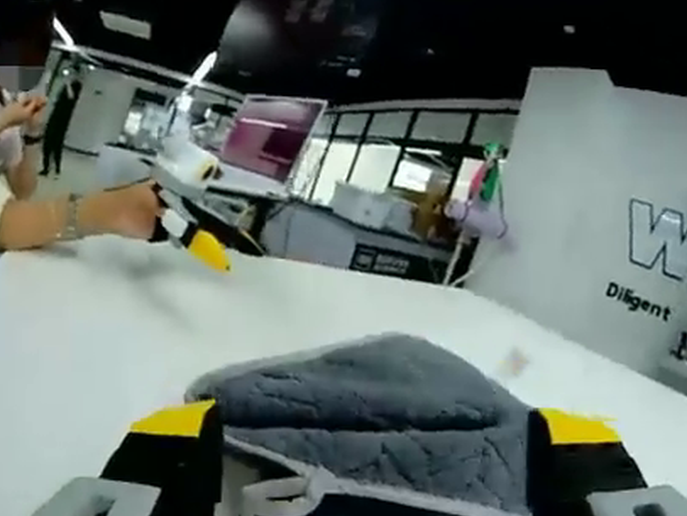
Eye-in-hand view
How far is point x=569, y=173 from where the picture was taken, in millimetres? 2307 millimetres
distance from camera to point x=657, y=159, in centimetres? 177.1 centimetres
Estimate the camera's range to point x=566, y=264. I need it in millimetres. 2296 millimetres
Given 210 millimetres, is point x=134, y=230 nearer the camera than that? no
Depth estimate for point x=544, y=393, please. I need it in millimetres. 423 millimetres
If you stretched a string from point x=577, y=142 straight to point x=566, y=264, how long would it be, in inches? 38.4 inches
